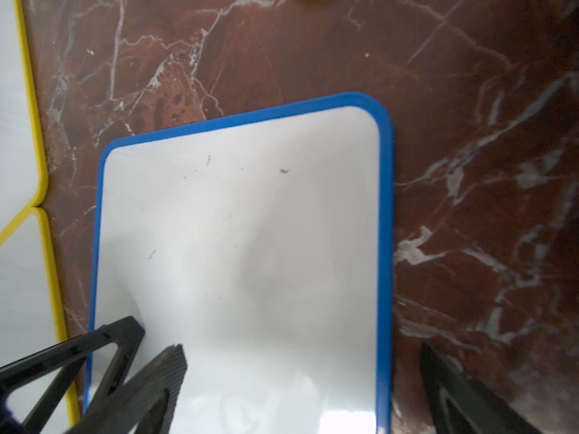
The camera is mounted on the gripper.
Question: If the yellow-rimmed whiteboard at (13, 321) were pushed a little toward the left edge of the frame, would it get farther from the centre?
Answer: Yes.

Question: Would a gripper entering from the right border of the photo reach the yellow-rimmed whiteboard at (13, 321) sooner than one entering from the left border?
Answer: No.

